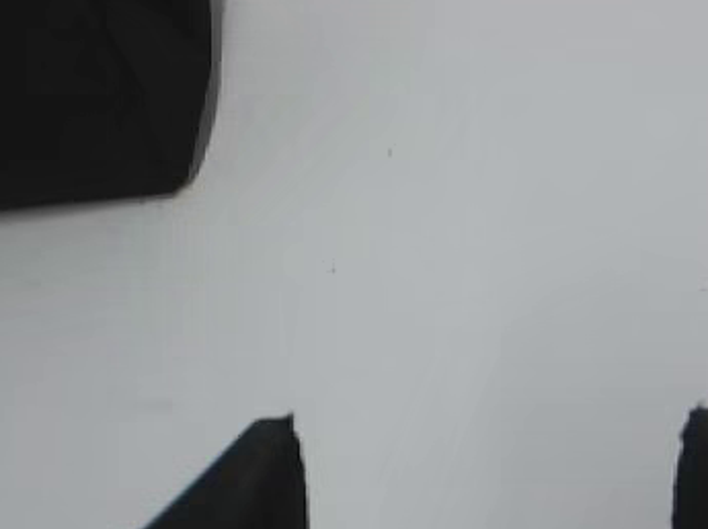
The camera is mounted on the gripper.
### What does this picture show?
It shows a mostly bare pale surface with part of a black object at the upper left and what are probably two dark gripper fingertips along the bottom.

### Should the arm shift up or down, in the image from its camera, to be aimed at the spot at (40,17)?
up

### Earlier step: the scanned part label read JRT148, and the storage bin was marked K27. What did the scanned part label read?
JRT148

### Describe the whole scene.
A plain, light grey or whitish surface with a few tiny dark specks fills most of the view. A black object with a rounded corner sits at the upper left, partly out of frame. Two dark shapes, probably the gripper's fingers, poke in at the bottom, one left of centre and one at the right edge.

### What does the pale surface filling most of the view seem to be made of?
It seems to be a smooth, hard material, perhaps painted or laminated board, though the photo doesn't make it certain.

